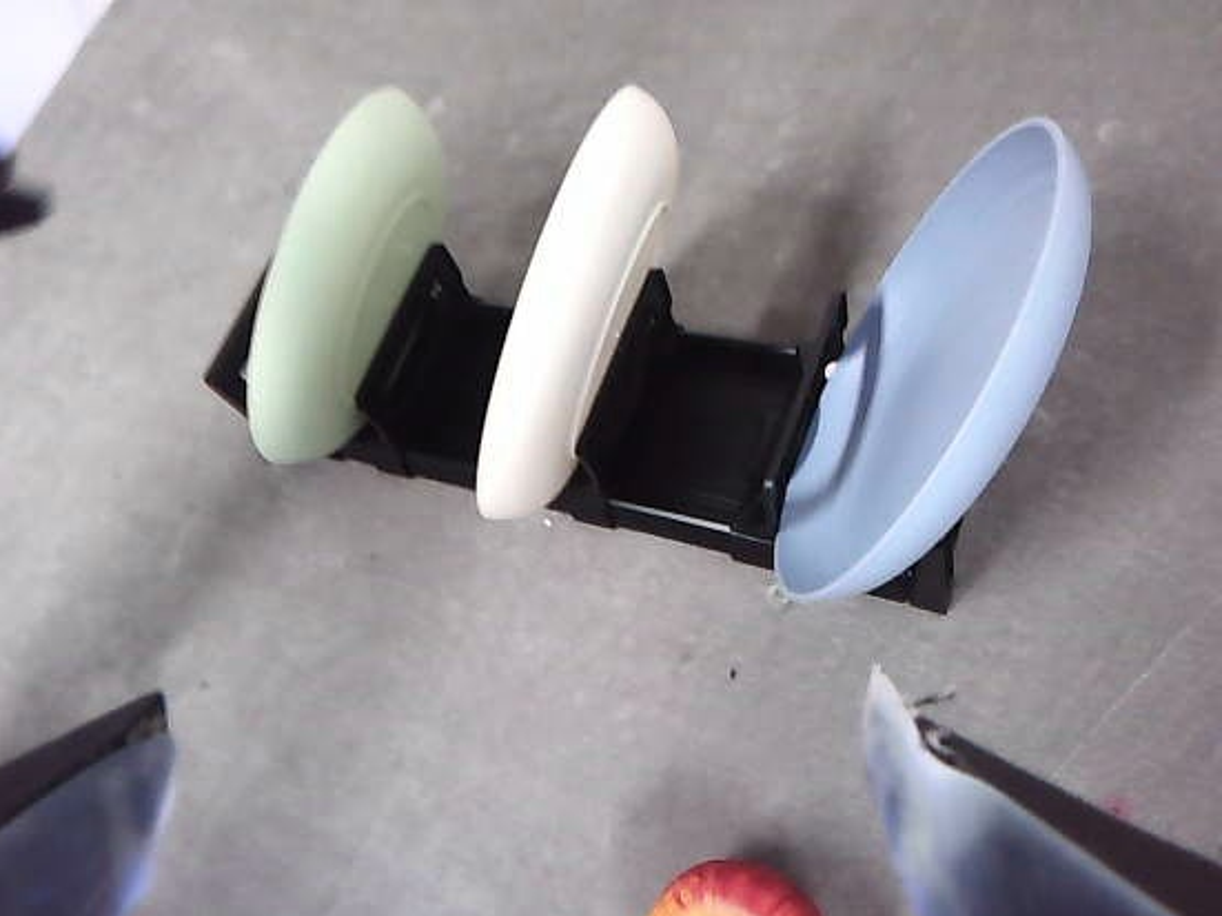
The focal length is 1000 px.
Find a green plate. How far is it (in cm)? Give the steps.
Position in the image: (367, 216)
Endpoints: (265, 458), (416, 105)
Size in pixels = √((416 - 265)² + (458 - 105)²) = 384 px
Actual size ≈ 18.7 cm
Depth = focal length · actual size / size in pixels = 1000 · 18.7 / 384 = 48.7 cm
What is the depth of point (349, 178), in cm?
44.2
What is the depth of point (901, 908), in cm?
40.4
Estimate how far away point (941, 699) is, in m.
0.429
